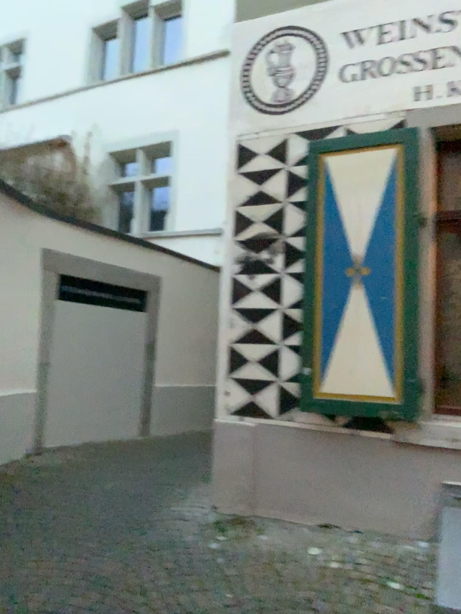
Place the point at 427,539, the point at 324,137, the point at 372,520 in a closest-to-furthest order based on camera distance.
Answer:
the point at 427,539, the point at 372,520, the point at 324,137

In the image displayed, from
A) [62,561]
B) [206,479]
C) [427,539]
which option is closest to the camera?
[62,561]

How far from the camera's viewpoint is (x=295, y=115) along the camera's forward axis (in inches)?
153

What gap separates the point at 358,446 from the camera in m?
3.43

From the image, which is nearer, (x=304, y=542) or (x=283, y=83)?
(x=304, y=542)

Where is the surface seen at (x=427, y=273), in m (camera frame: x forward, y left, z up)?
(3.31, -1.27, 0.17)

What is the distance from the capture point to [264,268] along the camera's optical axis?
387cm

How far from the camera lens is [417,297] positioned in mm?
3295

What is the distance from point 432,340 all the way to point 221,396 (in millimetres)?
1564

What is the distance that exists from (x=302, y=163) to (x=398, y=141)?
2.24 feet

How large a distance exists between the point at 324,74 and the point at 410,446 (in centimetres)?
269

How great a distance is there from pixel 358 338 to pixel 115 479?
2363 millimetres

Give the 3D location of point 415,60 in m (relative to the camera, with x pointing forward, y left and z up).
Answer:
(3.51, -1.27, 1.64)

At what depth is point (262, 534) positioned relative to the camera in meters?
3.30

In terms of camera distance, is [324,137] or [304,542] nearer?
[304,542]

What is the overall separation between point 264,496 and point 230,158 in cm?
259

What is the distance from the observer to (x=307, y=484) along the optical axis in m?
3.55

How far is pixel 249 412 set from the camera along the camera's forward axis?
3814 mm

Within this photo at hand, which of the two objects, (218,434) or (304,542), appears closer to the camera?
(304,542)

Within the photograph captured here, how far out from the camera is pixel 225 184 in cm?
416

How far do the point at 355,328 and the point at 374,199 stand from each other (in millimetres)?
886

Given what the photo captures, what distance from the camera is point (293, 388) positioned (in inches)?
144

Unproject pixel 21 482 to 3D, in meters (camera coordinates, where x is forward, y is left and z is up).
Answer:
(4.02, 1.63, -1.42)
